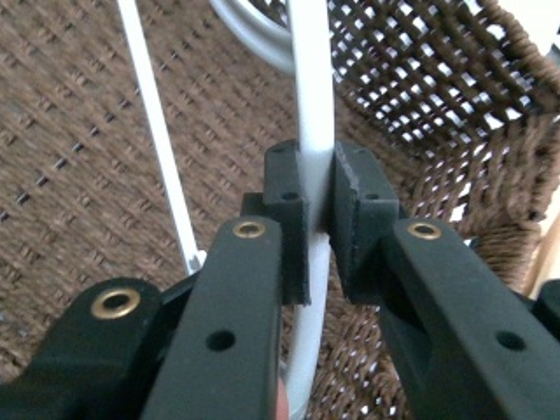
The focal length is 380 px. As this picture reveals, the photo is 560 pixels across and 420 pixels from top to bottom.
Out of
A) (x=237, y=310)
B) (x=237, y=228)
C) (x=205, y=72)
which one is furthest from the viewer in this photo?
(x=205, y=72)

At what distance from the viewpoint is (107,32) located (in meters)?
0.225

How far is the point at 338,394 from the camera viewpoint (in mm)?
211

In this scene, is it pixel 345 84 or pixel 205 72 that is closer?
pixel 205 72

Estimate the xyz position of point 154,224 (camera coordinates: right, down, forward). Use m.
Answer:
(-0.069, 0.008, 0.212)

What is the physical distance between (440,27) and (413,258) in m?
0.182

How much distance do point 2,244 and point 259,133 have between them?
0.150 m

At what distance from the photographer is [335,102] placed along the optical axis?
0.275 metres

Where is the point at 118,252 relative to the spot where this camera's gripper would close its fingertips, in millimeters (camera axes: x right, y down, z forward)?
(-94, 27, 95)

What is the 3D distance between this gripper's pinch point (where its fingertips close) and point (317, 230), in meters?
0.012

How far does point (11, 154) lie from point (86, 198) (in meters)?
0.041

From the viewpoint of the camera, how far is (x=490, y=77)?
20.7 centimetres

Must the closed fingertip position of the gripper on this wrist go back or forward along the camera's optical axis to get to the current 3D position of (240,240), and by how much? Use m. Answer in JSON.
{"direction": "back", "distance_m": 0.031}

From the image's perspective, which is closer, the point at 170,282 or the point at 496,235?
the point at 496,235

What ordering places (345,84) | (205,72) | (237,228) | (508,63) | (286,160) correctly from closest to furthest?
(237,228) < (286,160) < (508,63) < (205,72) < (345,84)

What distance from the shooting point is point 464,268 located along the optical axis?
0.221ft

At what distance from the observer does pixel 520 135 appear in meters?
0.205

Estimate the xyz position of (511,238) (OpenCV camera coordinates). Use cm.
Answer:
(10.1, 1.3, 16.1)

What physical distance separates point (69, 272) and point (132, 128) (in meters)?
0.084

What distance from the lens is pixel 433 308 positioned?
61mm

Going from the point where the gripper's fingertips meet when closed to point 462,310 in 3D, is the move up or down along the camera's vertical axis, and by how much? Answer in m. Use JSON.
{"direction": "down", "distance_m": 0.020}

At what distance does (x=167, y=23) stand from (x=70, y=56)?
61mm

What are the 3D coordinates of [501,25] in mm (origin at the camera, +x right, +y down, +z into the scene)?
(111, -92, 185)

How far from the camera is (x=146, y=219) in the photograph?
211 mm

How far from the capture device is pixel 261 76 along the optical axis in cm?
25.8

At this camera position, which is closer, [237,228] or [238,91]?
[237,228]

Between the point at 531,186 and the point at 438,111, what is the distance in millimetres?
91
